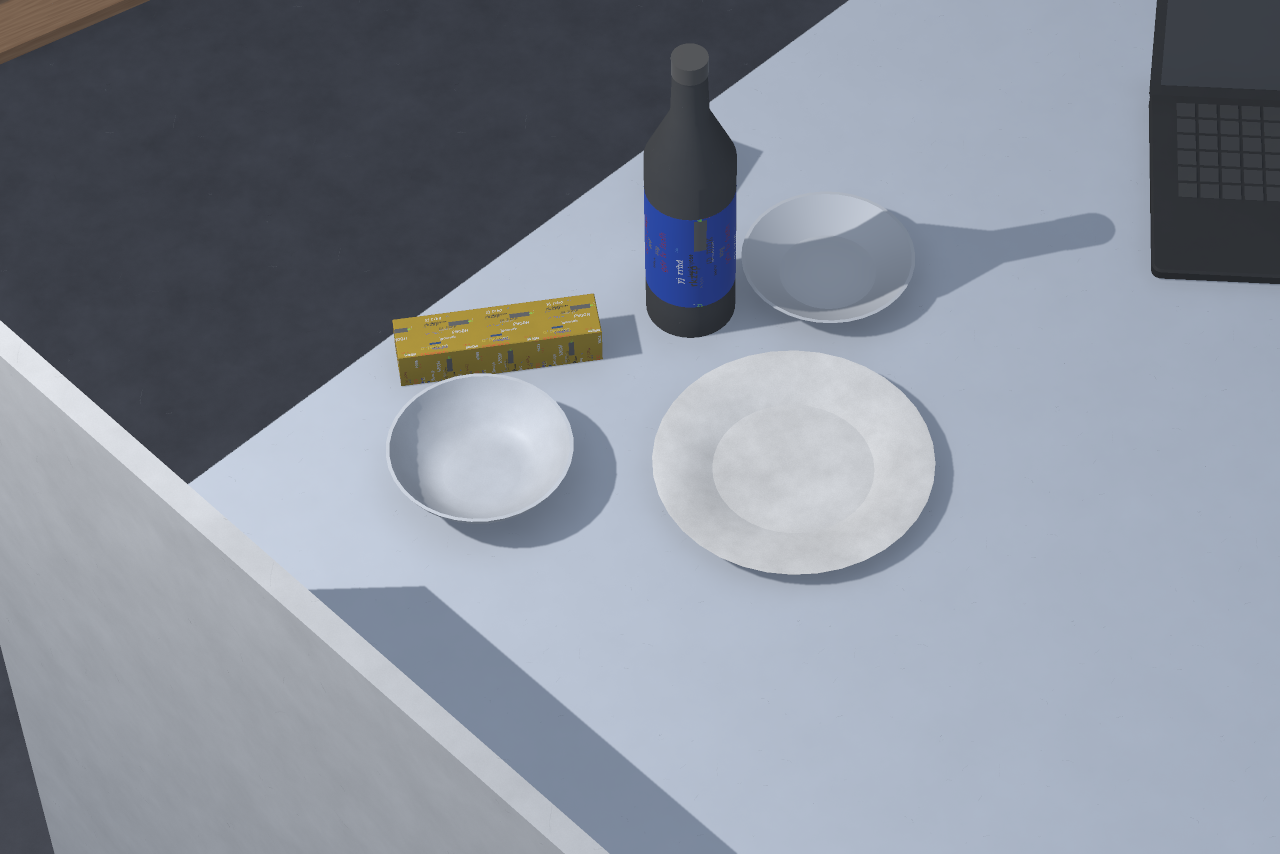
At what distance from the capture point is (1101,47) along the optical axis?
3.331 metres

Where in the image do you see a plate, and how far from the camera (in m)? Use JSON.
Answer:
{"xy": [828, 257], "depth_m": 3.176}

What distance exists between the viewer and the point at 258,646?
252.9 cm

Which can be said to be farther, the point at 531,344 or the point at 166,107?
the point at 166,107

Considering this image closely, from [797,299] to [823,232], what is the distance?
0.256 ft

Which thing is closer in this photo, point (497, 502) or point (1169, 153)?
point (497, 502)

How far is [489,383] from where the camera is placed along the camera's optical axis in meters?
3.058

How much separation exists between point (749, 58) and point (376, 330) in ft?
1.883

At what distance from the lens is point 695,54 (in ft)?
9.568

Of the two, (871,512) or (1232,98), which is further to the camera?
(1232,98)

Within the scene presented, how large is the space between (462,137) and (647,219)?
3.815 feet

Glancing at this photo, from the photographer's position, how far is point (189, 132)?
418.9 centimetres

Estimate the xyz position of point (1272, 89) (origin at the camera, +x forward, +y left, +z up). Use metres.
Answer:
(3.268, -0.558, 0.298)

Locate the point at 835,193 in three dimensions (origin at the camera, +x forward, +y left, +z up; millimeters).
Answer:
(3194, -169, 201)

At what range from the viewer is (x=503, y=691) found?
290.8 centimetres

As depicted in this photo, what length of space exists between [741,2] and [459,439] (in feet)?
4.497

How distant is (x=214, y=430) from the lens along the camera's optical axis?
392.3 centimetres

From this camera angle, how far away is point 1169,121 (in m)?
3.258
